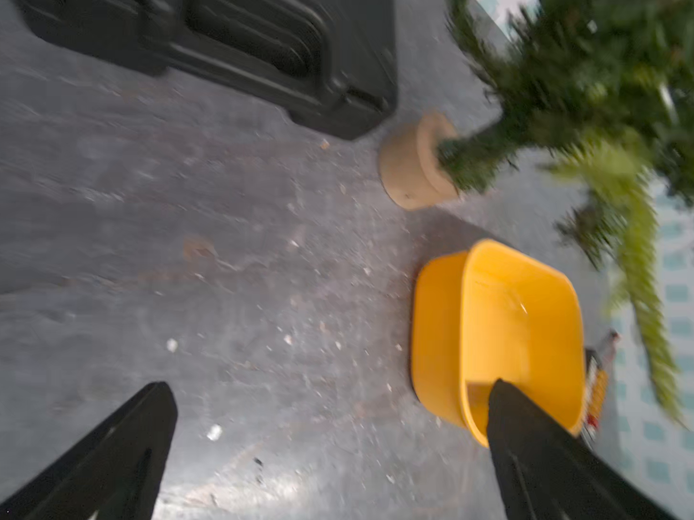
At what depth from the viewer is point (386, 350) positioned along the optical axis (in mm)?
296

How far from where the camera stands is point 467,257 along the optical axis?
0.288m

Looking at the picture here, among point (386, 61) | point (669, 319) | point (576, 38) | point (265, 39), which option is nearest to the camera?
point (576, 38)

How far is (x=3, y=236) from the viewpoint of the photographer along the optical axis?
144 mm

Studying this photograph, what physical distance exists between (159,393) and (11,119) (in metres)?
0.171

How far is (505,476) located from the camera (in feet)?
0.307

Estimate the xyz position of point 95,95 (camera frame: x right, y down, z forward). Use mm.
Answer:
(-149, -91, 175)

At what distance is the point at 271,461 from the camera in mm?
216

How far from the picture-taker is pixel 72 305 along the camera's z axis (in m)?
0.159

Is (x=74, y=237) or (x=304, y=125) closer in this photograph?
(x=74, y=237)

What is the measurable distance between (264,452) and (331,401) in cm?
6.0

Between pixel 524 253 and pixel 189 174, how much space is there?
46.9 cm

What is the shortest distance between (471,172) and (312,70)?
0.146 m

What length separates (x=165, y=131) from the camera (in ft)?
0.648

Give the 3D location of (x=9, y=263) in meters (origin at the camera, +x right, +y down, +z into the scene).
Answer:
(-0.167, 0.001, 0.145)

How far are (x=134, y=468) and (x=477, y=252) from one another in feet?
0.932

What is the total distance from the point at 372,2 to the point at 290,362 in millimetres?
250

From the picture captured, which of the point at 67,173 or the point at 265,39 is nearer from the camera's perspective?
the point at 67,173

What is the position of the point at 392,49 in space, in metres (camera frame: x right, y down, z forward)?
(0.033, -0.149, 0.240)

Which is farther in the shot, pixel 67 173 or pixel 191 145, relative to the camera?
pixel 191 145

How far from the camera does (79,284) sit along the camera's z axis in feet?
0.529

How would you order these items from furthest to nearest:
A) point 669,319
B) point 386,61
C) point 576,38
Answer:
1. point 669,319
2. point 386,61
3. point 576,38

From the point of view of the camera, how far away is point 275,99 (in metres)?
0.216
